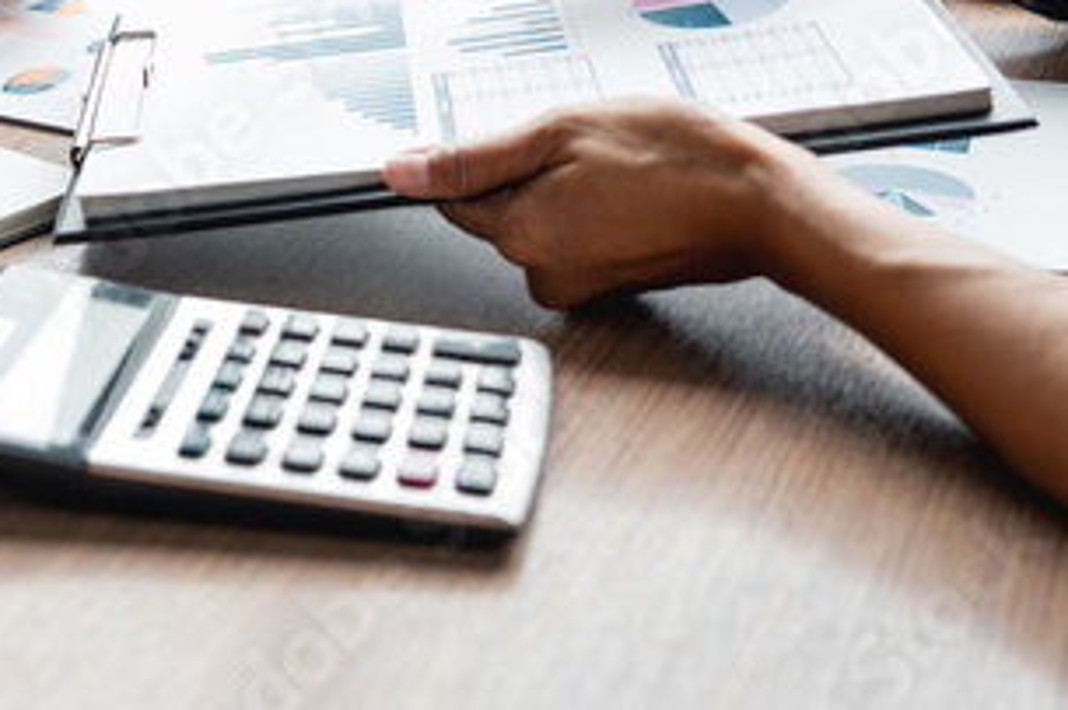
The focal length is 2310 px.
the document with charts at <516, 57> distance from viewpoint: 30.3 inches.
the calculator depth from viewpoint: 25.4 inches.
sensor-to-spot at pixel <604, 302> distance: 28.1 inches.
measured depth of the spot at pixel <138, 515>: 24.8 inches.
